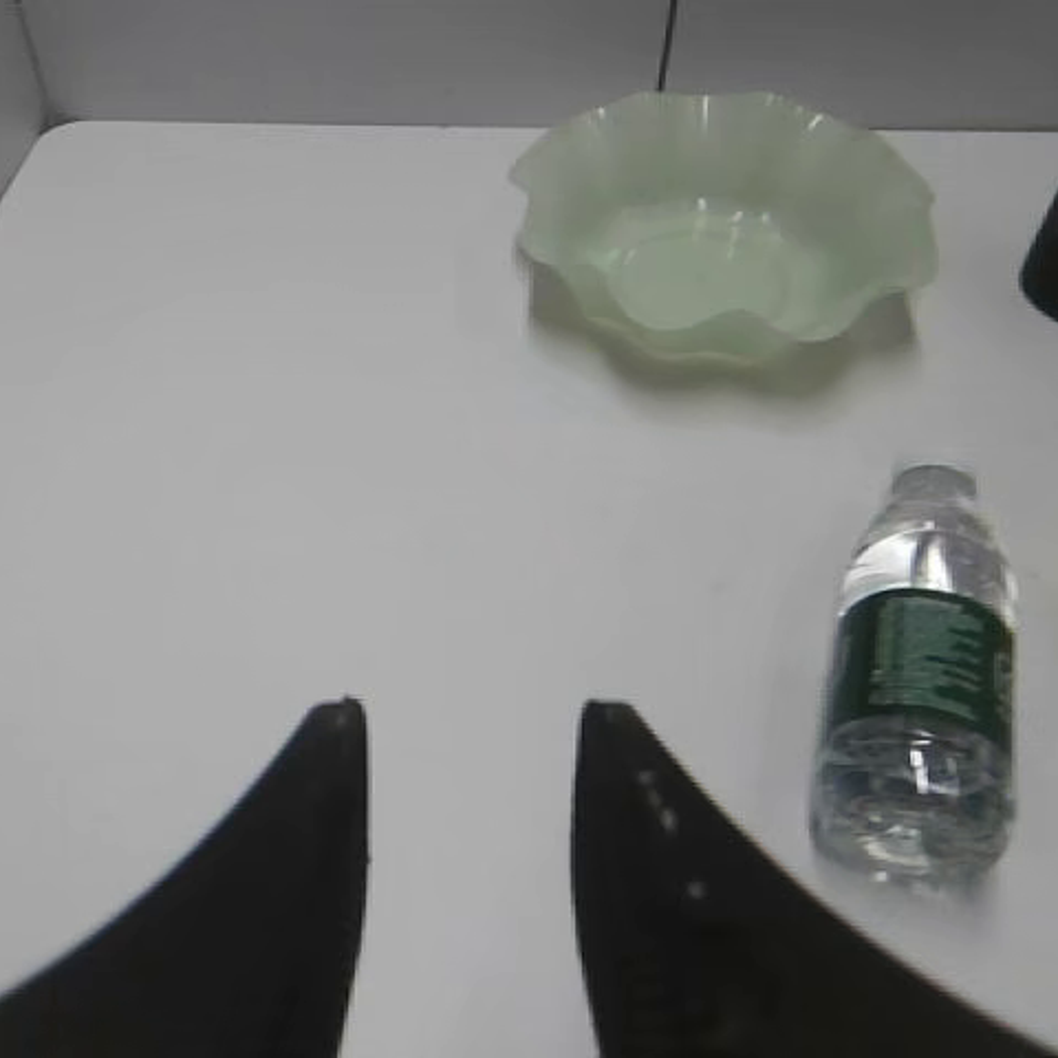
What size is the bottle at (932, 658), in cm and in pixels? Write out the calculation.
Real size: about 15.9 cm
Opposite edges: (901, 877), (960, 469)
Size in the image = sqrt((960 - 901)^2 + (877 - 469)^2) = 412 px
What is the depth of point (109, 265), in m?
0.608
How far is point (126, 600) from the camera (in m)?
0.447
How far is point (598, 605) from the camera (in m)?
0.443
